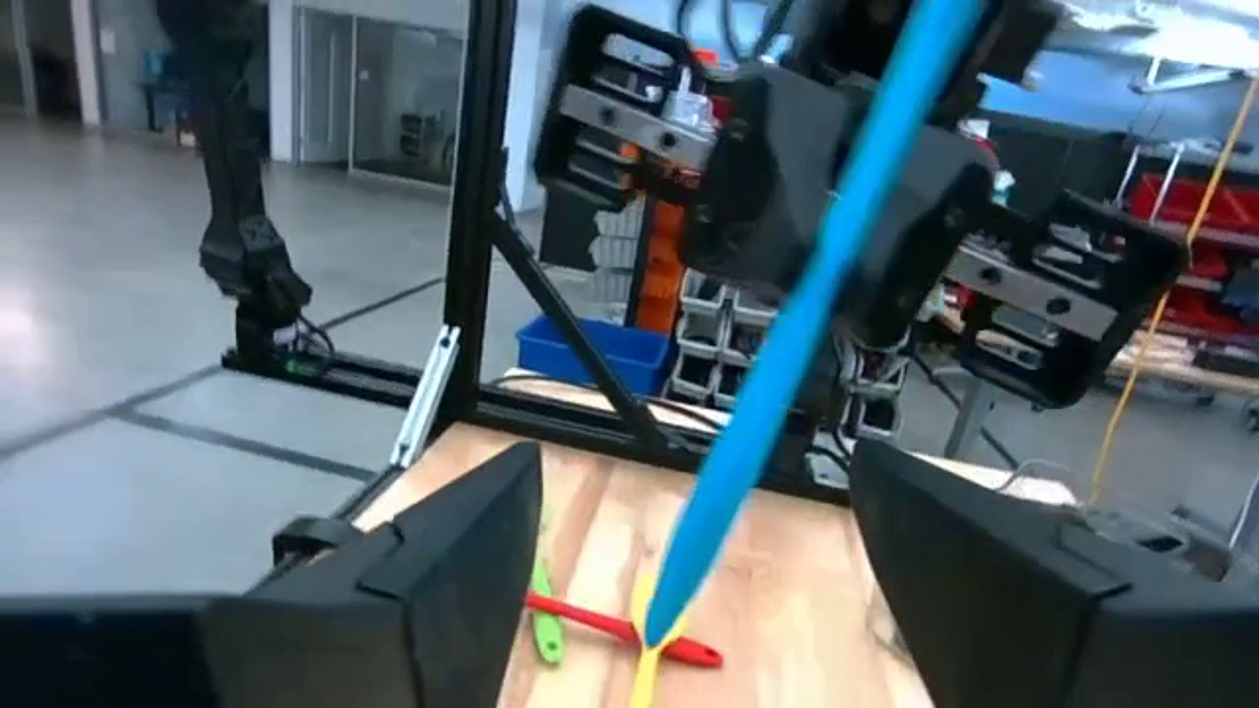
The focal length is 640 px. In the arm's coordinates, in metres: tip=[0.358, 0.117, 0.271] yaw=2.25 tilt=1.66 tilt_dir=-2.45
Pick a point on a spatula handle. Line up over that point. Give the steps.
Spatula handle: at (807, 343)
Where the gripper would land: below the image
Offset right in the image ≈ 0.020 m
Offset up in the image ≈ 0.017 m
Image right, in the arm's axes = (cos(yaw), sin(yaw)) = (cos(2.25), sin(2.25)) = (-0.628, 0.778)
Image up, in the arm's axes = (-sin(yaw), cos(yaw)) = (-0.778, -0.628)
Move = offset right × image right + offset up × image up = 0.020 × (-0.628, 0.778) + 0.017 × (-0.778, -0.628) = (-0.026, 0.005) m
Target = tip + move = (0.358, 0.117) + (-0.026, 0.005) = (0.332, 0.122) m
Distance to move = √((-0.026)² + 0.005²) = 0.026 m
Lined up already (within 0.02 m)? 0.026 ≥ 0.02, so no
